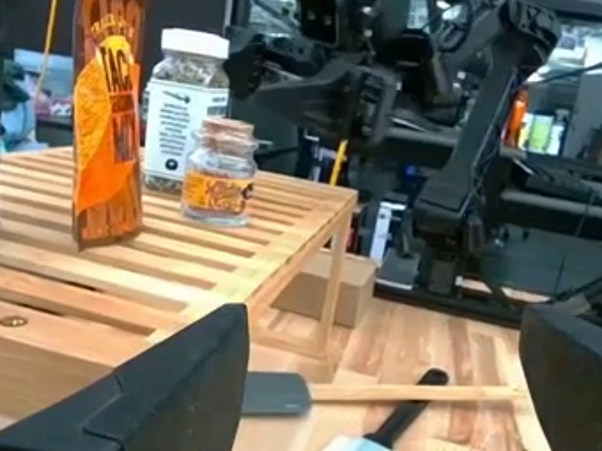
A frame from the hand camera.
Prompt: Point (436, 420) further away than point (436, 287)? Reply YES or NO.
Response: NO.

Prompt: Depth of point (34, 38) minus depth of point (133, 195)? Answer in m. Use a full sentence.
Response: From the viewpoint, point (34, 38) is farther than point (133, 195) by approximately 2.85m.

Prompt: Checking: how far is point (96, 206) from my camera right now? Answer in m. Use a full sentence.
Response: Measured from the camera, point (96, 206) is 0.25m away.

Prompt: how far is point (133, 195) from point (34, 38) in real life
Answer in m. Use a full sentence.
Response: From point (34, 38) to point (133, 195) it is 3.31m.

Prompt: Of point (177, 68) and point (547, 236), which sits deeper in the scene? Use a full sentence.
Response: Seen from the camera, of point (177, 68) and point (547, 236) the further one is point (547, 236).

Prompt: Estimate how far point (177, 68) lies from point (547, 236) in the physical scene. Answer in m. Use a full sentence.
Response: The distance from point (547, 236) to point (177, 68) is 0.94m.

